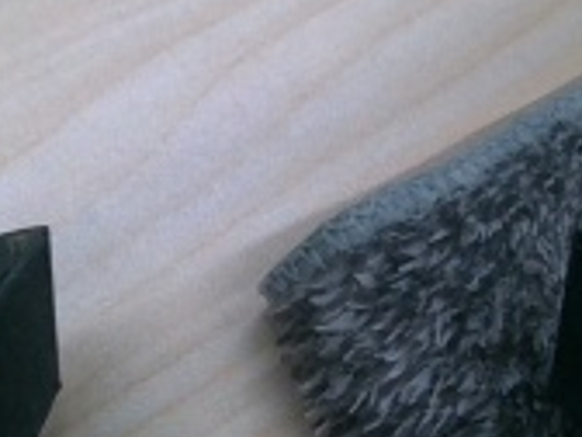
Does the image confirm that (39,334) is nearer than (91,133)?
Yes

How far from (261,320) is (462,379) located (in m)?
0.034

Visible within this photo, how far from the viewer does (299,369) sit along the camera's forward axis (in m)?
0.113

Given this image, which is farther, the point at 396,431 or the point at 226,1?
the point at 226,1

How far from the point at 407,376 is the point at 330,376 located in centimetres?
1.2

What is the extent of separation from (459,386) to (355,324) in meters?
0.020

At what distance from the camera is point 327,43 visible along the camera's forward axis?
143 mm

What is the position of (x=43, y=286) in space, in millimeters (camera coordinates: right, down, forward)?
(-29, 8, 86)

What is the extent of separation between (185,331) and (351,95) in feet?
0.176

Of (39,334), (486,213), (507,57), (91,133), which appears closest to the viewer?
(39,334)

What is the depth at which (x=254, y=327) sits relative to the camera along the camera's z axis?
11.8 centimetres

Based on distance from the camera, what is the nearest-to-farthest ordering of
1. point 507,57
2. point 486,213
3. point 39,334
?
point 39,334 → point 486,213 → point 507,57

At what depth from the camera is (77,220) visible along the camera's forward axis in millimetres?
120

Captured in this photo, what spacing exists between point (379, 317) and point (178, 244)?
0.112 ft

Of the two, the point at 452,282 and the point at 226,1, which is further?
the point at 226,1

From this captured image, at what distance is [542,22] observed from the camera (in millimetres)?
154

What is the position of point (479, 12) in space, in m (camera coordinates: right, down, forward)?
(0.037, -0.041, 0.153)

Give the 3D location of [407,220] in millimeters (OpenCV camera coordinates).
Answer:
(16, 0, 108)

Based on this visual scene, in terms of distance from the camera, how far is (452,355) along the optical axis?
0.099 metres

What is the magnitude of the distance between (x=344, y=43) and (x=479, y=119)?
2.9cm

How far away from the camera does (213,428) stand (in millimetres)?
110

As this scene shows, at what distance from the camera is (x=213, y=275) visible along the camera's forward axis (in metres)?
0.120

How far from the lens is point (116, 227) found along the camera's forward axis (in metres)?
0.121
